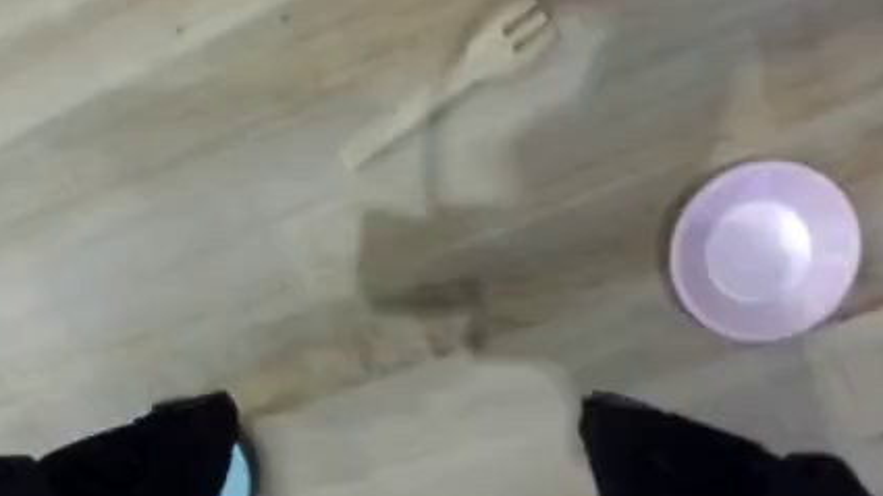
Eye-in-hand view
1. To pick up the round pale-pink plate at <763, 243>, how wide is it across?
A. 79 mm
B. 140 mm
A
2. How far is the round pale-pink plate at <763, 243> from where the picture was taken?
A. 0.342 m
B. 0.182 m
A
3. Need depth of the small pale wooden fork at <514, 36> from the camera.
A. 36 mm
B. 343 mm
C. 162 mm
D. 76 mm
B
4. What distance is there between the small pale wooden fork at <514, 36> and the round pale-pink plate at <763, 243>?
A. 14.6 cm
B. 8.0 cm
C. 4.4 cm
A
